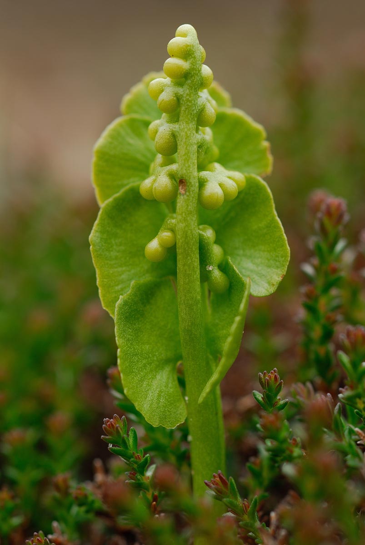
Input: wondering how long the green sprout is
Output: 4.8 cm.
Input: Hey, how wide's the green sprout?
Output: 2.0 cm.
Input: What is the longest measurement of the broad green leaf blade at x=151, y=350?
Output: 1.5 cm.
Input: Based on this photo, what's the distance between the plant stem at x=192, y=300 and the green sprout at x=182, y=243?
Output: 0.6 cm.
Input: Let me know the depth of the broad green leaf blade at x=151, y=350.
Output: 8.6 cm.
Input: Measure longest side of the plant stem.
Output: 4.4 cm.
